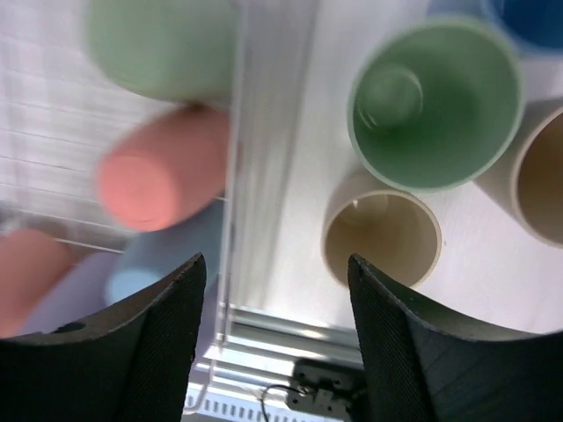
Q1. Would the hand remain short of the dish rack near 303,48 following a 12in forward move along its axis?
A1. No.

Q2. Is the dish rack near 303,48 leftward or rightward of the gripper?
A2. Right.

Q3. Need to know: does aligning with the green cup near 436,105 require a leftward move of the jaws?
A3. No.

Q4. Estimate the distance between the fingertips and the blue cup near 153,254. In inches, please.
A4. 4.7in.

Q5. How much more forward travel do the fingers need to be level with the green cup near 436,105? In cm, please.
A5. 15.4cm.

